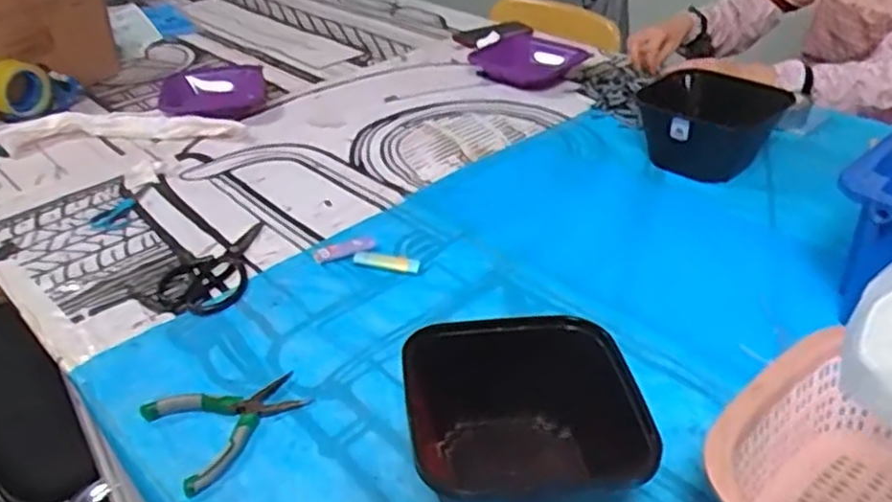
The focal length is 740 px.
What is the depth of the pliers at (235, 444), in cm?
72.8
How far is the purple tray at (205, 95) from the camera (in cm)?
155.2
